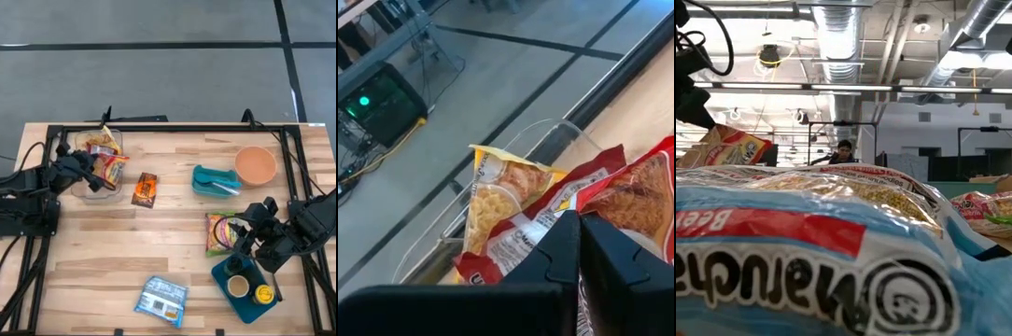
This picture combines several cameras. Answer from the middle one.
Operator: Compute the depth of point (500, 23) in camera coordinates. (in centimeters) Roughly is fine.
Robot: 350 centimeters
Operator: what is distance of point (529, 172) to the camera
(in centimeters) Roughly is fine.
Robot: 22 centimeters
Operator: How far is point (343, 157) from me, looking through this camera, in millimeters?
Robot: 3125 millimeters
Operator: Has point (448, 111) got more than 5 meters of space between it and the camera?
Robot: no
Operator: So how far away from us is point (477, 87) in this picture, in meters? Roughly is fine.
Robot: 2.77 meters
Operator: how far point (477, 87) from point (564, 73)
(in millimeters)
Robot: 880 millimeters
